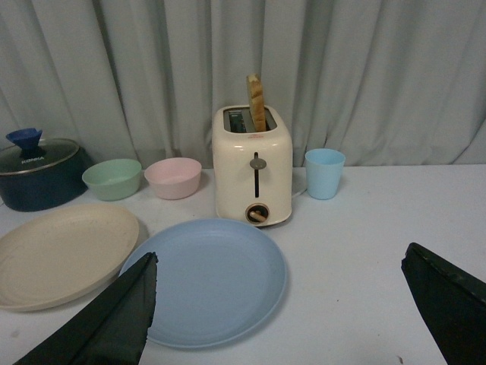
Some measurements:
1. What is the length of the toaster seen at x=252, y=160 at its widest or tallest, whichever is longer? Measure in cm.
Around 18.4 cm.
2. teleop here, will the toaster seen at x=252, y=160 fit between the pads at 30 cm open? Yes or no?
Yes.
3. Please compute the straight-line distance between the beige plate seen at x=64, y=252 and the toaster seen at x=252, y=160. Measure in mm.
Around 332 mm.
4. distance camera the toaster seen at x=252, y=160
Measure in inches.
Around 17.5 in.
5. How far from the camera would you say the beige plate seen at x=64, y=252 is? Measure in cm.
Around 47.8 cm.
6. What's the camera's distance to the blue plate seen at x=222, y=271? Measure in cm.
Around 43.5 cm.
